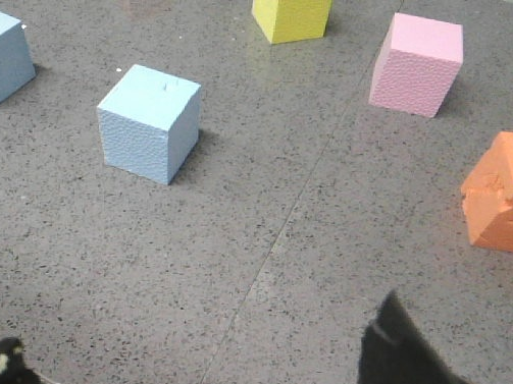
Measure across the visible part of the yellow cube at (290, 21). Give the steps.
Physical size ≈ 7.2 cm
Edges: (257, 21), (326, 21)
Size in pixels = 326 - 257 = 69 px
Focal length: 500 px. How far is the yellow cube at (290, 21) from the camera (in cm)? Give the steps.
Distance from the camera = focal length * physical size / size in pixels = 500 * 7.2 / 69 = 52.2 cm
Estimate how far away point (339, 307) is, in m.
0.345
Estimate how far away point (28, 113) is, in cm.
45.8
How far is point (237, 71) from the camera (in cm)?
50.3
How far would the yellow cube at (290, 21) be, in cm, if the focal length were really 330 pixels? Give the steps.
Distance from the camera = focal length * physical size / size in pixels = 330 * 7.2 / 69 = 34.4 cm
